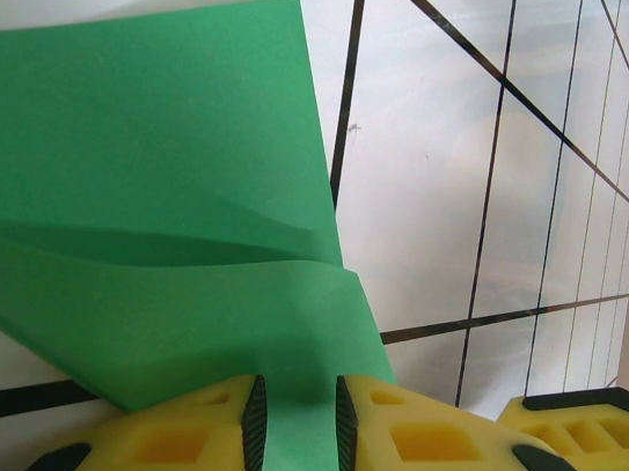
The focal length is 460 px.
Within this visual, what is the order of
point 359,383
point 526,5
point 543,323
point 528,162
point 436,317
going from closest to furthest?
point 359,383, point 436,317, point 526,5, point 528,162, point 543,323

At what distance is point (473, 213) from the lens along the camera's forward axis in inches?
7.10

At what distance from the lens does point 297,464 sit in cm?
10.4

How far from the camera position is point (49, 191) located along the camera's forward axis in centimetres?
6.3

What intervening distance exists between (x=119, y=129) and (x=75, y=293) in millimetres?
26

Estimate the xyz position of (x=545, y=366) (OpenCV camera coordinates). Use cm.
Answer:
(14.4, 8.2, 29.3)

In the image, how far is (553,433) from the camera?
12.7 centimetres

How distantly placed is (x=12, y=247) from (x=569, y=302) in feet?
1.141

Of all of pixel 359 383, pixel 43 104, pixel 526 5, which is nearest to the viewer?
pixel 43 104

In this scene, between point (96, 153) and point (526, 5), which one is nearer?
point (96, 153)

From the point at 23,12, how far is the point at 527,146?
21.4 centimetres

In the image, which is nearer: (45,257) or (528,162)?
(45,257)

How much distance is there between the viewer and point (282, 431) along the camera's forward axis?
0.100m

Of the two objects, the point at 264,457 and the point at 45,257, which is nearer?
the point at 45,257

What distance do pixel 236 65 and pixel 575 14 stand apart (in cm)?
25.1

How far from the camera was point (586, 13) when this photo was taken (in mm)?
273

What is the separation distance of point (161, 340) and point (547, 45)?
231 mm

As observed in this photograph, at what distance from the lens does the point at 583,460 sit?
0.118 meters

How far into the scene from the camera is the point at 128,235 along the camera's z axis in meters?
0.072

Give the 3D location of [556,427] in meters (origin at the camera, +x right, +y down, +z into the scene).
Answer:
(0.066, 0.053, 0.128)

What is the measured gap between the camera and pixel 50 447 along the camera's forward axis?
69 millimetres

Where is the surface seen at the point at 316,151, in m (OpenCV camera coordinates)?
(0.000, -0.019, 0.104)
